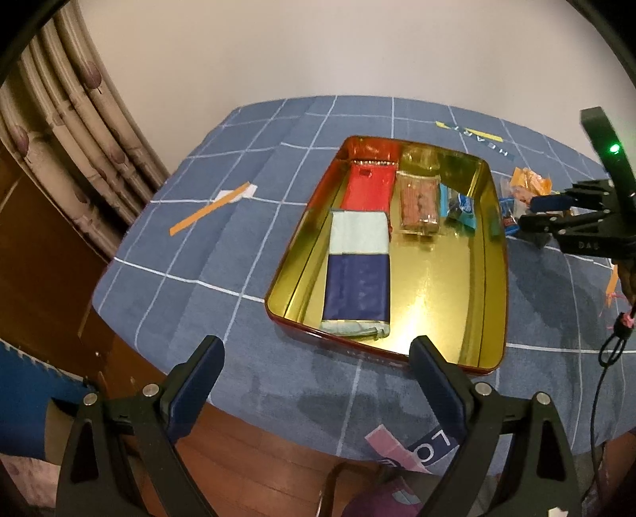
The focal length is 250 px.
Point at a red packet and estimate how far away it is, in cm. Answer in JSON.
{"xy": [369, 189], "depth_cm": 26.0}
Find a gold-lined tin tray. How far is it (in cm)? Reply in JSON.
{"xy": [449, 278], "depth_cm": 20.8}
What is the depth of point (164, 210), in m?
0.344
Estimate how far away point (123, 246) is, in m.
0.323
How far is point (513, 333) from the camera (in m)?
0.167
